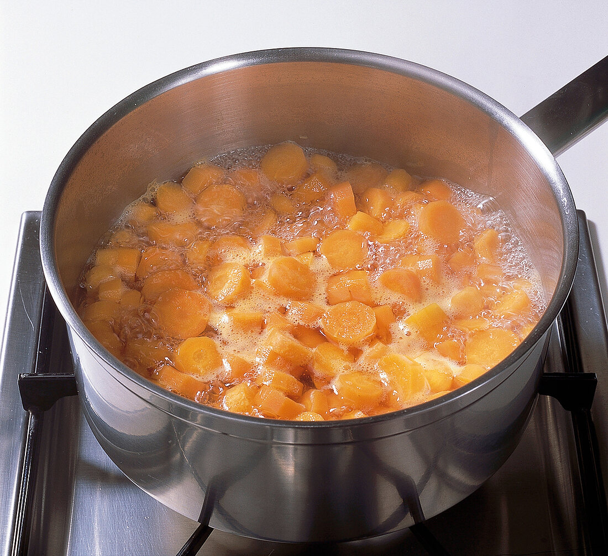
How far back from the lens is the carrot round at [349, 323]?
0.46 m
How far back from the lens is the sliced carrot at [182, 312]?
0.47 m
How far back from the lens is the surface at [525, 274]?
0.49 m
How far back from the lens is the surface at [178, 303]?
0.47 m
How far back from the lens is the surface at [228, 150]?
0.53 m
